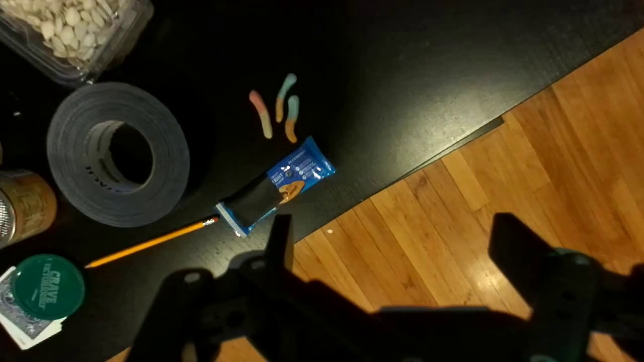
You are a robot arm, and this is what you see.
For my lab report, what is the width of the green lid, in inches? approximately 3.4in
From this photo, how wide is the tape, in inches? approximately 6.1in
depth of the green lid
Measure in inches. approximately 18.2in
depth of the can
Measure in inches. approximately 16.1in
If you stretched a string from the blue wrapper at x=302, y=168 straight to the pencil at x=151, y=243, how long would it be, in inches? approximately 8.4in
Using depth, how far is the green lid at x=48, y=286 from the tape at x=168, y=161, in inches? approximately 9.8in
